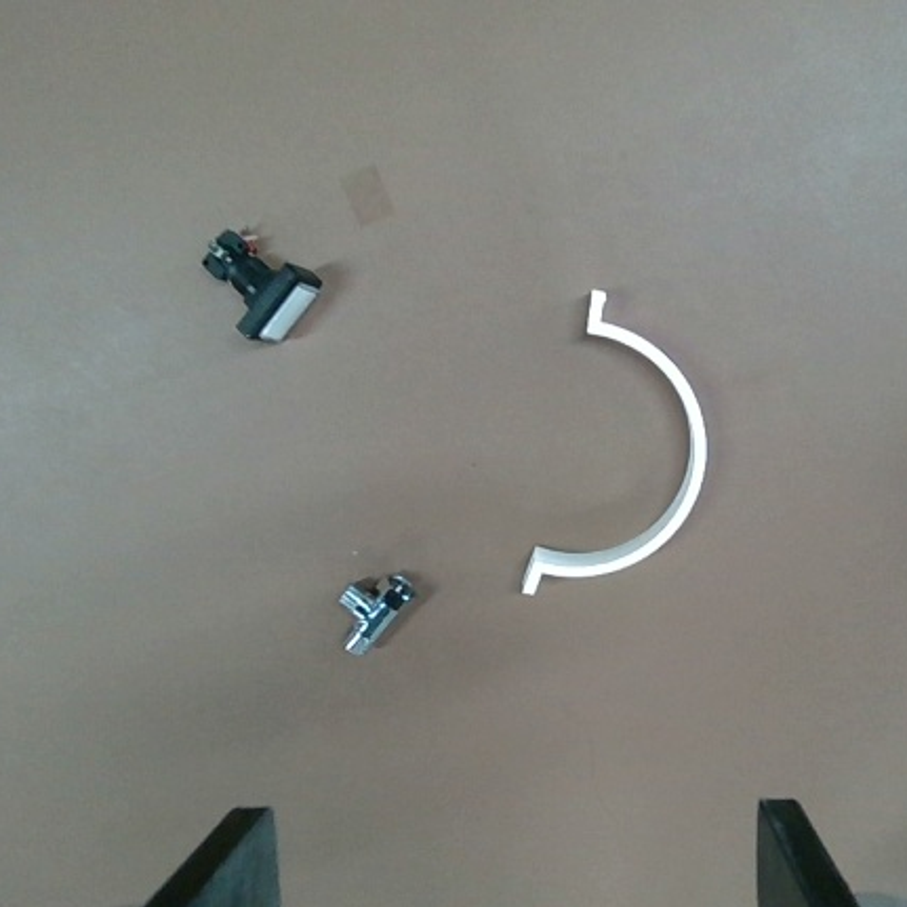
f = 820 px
### What's the depth of the black-and-silver flat-headed switch seen at [268, 287] in this frame? No need to be exact.
0.47 metres

### Exercise: find the lateral displacement from the fingertips to the black-and-silver flat-headed switch seen at [268, 287]. No need to be exact.
left: 0.17 metres

### What up/down adjustment of the end effector, in its own frame, centers it on the black-and-silver flat-headed switch seen at [268, 287]? No need to be exact.
up: 0.17 metres

